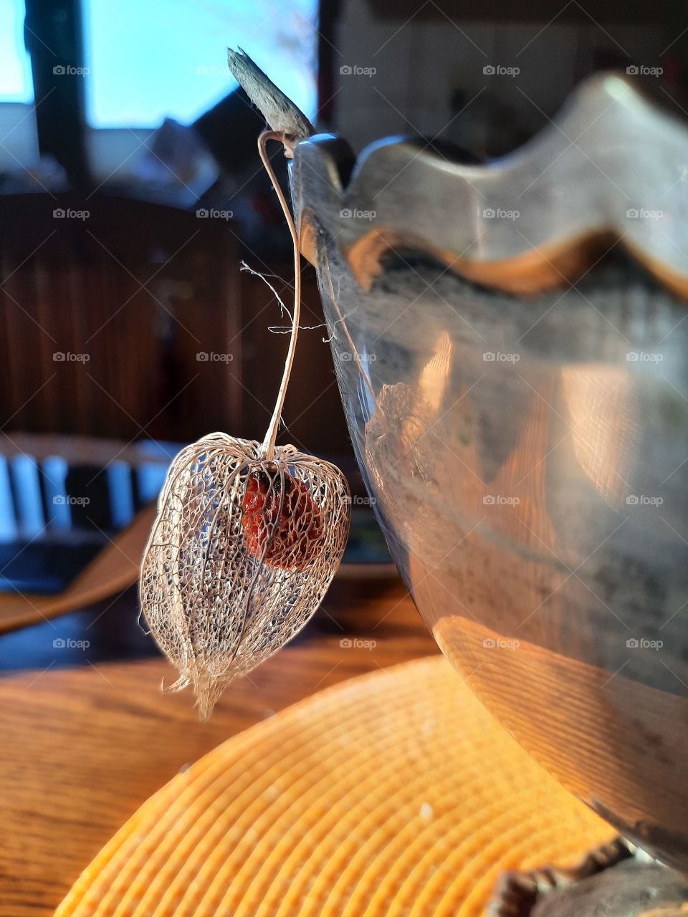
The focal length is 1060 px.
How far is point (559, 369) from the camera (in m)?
0.113
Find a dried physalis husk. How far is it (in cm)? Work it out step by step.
Pixel: (239, 557)
Endpoints: (179, 688), (287, 447)
Span in the image = sqrt((287 - 179)^2 + (688 - 447)^2) = 264 px
True span: about 4.7 cm
Depth = focal length * true span / span in the image = 1060 * 4.7 / 264 = 18.9 cm
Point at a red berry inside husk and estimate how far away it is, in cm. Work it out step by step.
Pixel: (289, 524)
Endpoints: (258, 470), (302, 569)
Span in the image = sqrt((302 - 258)^2 + (569 - 470)^2) = 108 px
True span: about 1.9 cm
Depth = focal length * true span / span in the image = 1060 * 1.9 / 108 = 18.6 cm
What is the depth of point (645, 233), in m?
0.104
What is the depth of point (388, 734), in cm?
22.4
